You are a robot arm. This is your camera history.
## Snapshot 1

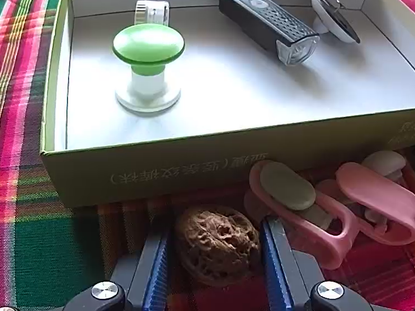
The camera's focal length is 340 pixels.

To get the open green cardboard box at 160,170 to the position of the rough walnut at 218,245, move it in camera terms 0.020 metres to the right, 0.021 metres down and 0.020 metres back.
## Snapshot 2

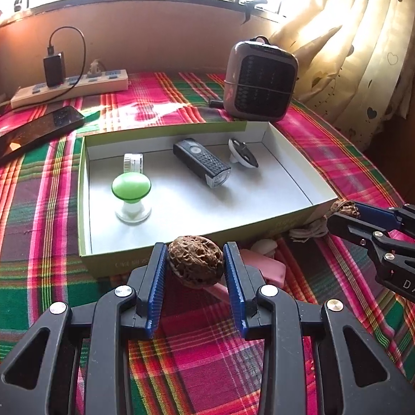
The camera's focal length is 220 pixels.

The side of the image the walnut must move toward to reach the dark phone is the left.
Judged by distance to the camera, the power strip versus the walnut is farther.
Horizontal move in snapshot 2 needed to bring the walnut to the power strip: left.
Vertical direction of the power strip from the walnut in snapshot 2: up
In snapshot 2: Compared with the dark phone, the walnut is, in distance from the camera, closer.
